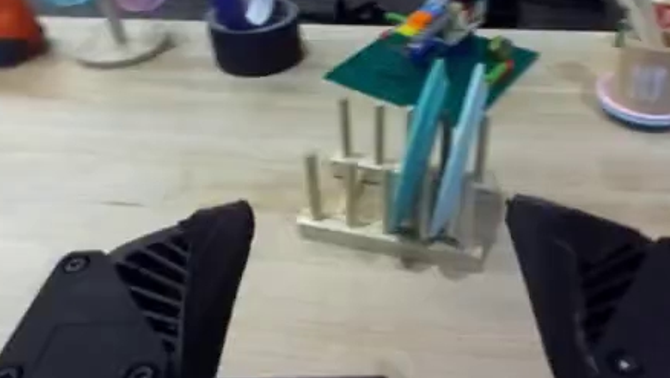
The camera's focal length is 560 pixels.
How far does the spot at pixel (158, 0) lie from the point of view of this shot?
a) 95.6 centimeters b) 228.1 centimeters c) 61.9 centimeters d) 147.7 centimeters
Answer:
c
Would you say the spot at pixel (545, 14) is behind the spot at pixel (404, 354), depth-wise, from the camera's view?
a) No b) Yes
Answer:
b
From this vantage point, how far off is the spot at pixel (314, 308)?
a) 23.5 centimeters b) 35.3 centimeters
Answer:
b
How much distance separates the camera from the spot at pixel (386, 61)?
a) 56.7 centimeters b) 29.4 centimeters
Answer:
a
